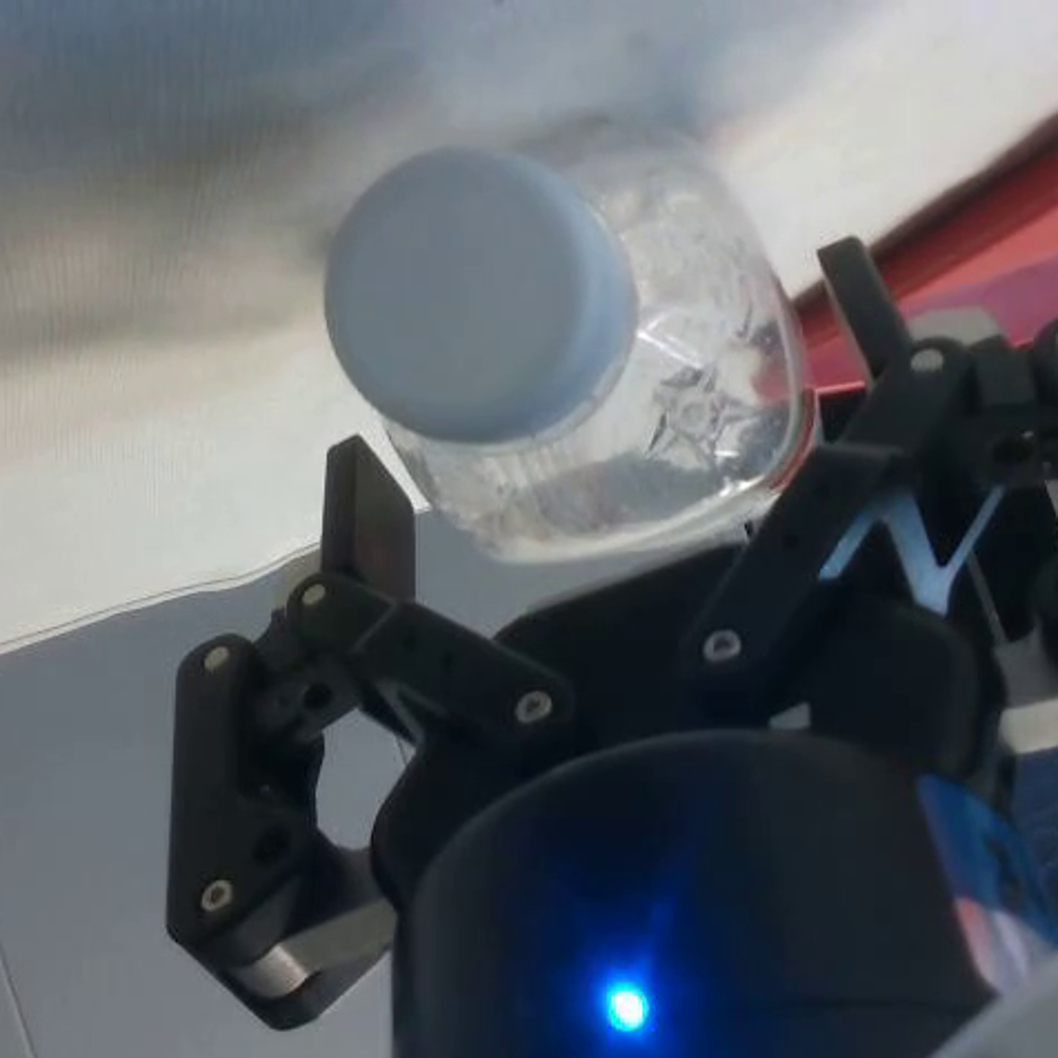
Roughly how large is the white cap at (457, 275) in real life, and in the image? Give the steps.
Real span ~ 3.2 cm
Edges: (381, 178), (566, 415)
Span in the image = sqrt((566 - 381)**2 + (415 - 178)**2) = 301 px
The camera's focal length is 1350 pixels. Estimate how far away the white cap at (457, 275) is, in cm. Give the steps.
Distance from the camera = focal length * real span / span in the image = 1350 * 3.2 / 301 = 14.4 cm
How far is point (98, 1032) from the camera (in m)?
1.237
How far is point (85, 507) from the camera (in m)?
0.371
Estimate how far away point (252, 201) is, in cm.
18.8
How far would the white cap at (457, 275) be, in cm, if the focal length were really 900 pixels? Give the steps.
Distance from the camera = focal length * real span / span in the image = 900 * 3.2 / 301 = 9.6 cm
